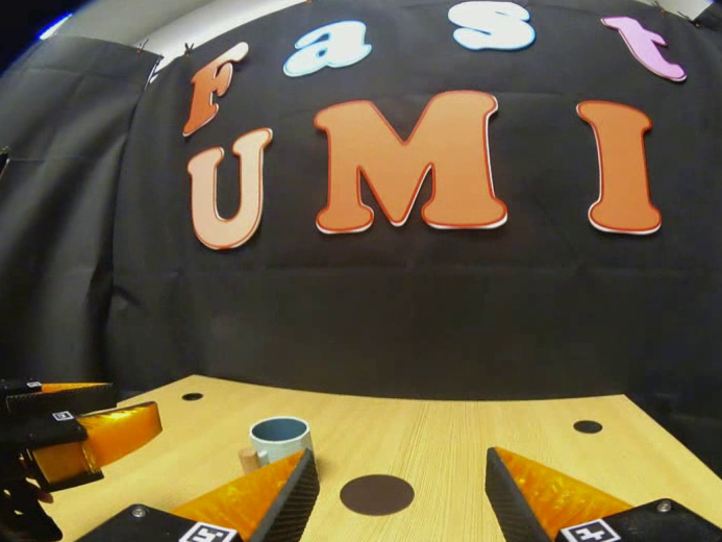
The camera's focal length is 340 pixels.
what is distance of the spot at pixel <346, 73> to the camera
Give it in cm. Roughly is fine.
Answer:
62 cm.
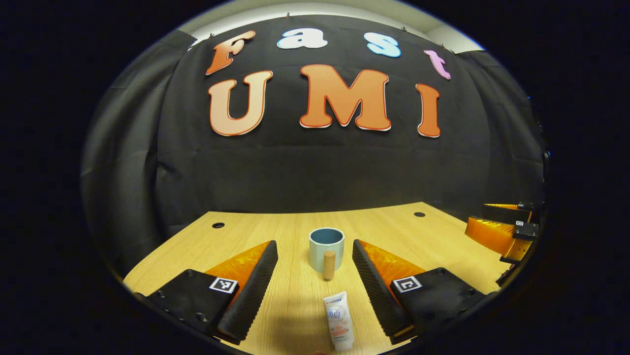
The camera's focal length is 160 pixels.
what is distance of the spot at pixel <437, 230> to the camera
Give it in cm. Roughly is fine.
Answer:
38 cm.
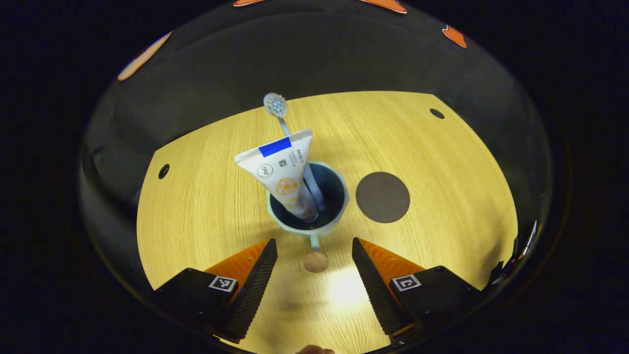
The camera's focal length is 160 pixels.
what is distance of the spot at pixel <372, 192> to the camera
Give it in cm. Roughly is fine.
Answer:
28 cm.
